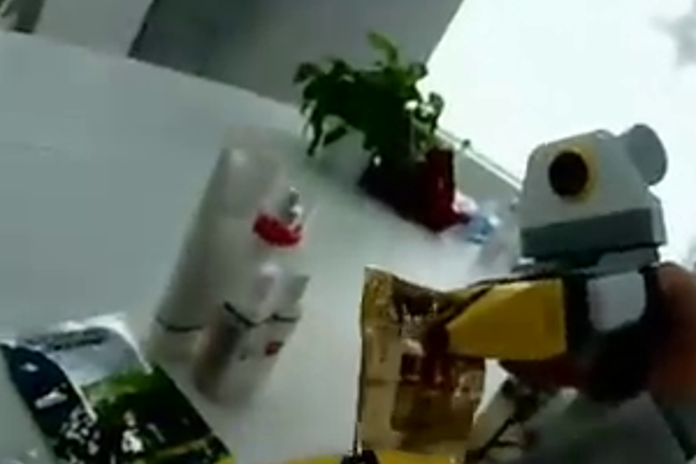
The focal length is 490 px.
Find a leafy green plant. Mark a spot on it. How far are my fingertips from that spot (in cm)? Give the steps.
Where the fingertips would meet: at (325, 415), depth ≈ 12.4 cm
Leafy green plant: at (374, 100), depth ≈ 107.9 cm
Ahead = object depth - fingertip depth = 107.9 - 12.4 = 95.5 cm
Right of the fingertips ≈ 9.1 cm
Down from the fingertips ≈ -33.1 cm
Distance = √(ahead² + right² + down²) = √(95.5² + 9.1² + (-33.1)²) = 101.5 cm
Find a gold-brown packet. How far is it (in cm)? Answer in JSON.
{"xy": [421, 390], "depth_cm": 13.6}
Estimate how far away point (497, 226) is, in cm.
135.6
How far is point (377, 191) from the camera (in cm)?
124.5
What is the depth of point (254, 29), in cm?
308.8
